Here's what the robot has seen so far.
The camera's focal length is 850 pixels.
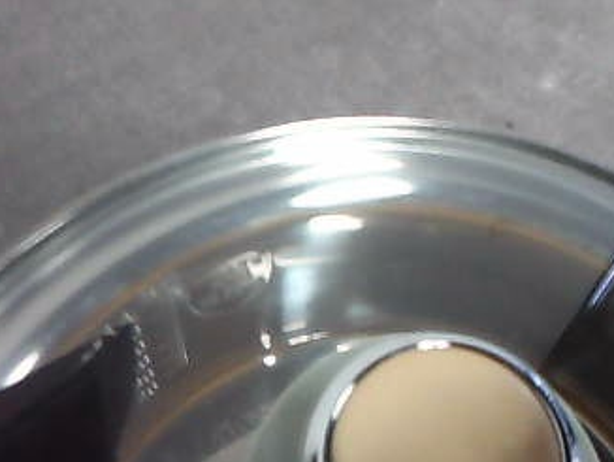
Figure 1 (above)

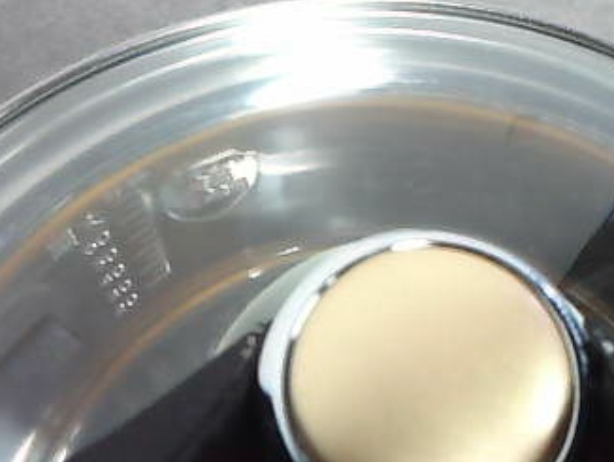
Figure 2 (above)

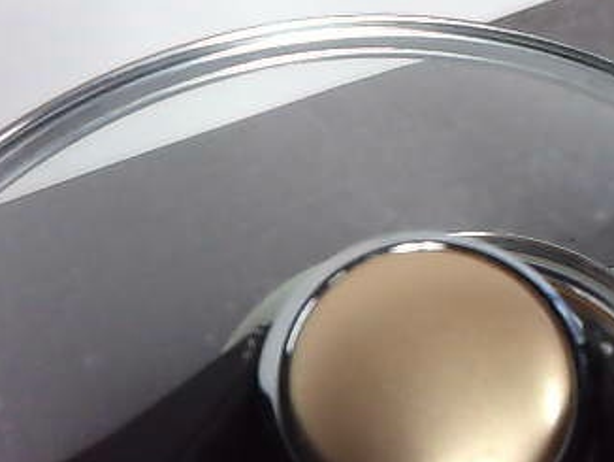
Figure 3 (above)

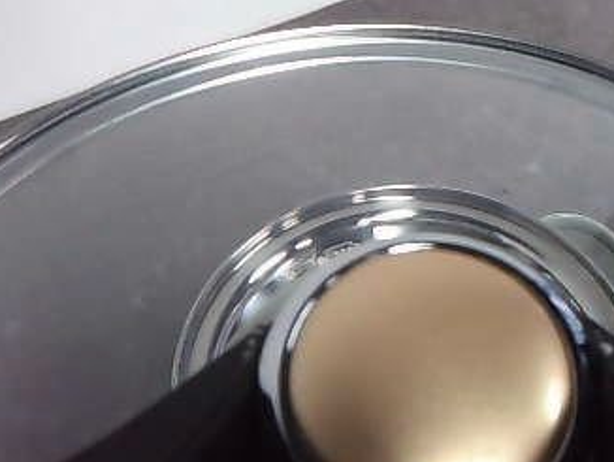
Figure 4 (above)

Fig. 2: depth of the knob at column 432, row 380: 4.1 inches
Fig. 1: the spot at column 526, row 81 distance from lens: 17.7 inches
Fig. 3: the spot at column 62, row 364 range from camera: 25.5 inches
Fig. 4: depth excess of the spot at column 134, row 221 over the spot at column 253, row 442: 3.2 inches
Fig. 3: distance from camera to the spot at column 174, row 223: 28.6 inches
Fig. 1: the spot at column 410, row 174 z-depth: 9.6 inches
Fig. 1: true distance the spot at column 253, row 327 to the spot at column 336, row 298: 1.0 inches
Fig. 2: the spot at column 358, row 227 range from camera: 8.6 inches
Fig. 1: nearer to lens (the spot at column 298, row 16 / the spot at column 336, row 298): the spot at column 336, row 298
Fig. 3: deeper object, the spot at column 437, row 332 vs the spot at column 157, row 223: the spot at column 157, row 223
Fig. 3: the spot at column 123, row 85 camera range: 7.7 inches
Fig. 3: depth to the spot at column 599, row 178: 28.0 inches
